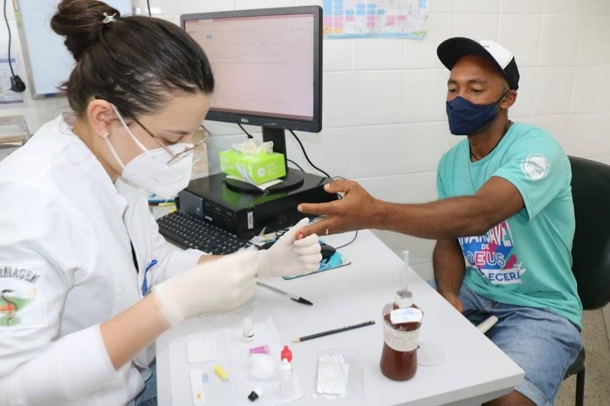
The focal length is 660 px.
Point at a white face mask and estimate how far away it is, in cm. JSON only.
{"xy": [156, 166], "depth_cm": 120.6}
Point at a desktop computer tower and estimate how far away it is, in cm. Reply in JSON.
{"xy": [250, 205], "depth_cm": 155.5}
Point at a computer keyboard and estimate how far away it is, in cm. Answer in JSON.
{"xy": [199, 234], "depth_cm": 156.4}
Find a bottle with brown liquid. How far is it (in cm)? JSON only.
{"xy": [400, 337], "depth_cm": 106.1}
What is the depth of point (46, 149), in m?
1.109
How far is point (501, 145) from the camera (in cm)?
153.4
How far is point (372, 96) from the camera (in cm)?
201.3
